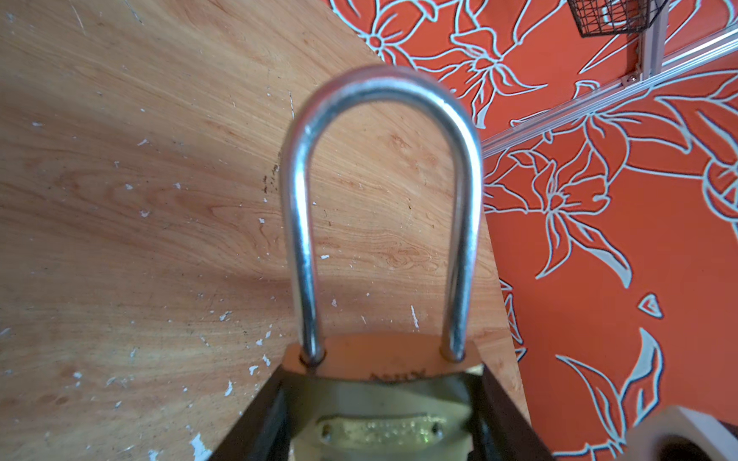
Input: depth from camera for pixel column 660, row 285
Report lengths in cm. Just the number.
Output: 54.3
Input: Of pixel column 373, row 288 and pixel column 222, row 156, which one is farther from the camera?
Output: pixel column 373, row 288
Input: Camera-to-pixel column 253, row 183 range (cm)? Just the number.
Output: 25.1
Input: Does pixel column 215, row 59 or pixel column 558, row 146 sit farther from the camera?
Output: pixel column 558, row 146
Input: Camera-to-pixel column 344, row 420 range (cm)? Just the number.
Output: 7.5
Input: Distance from pixel column 373, row 288 to pixel column 344, row 420 (cm)? Just the number.
Output: 26.0
Input: Estimate the distance that separates pixel column 253, row 183 and pixel column 215, row 59. Report lengths in cm. Just the number.
Output: 10.9
